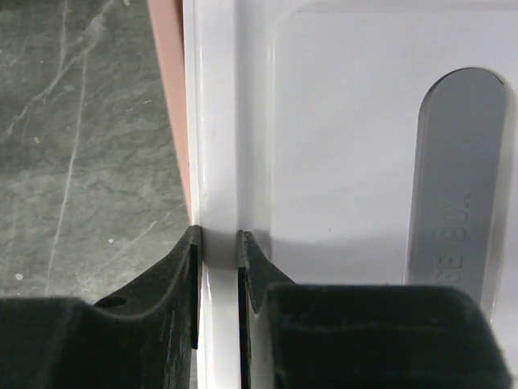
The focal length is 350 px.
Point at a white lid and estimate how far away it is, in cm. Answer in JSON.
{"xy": [341, 146], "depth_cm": 15.0}
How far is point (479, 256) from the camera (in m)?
0.159
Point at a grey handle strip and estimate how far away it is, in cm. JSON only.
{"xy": [454, 178], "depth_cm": 15.2}
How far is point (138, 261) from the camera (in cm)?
32.3
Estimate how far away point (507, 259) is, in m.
0.159
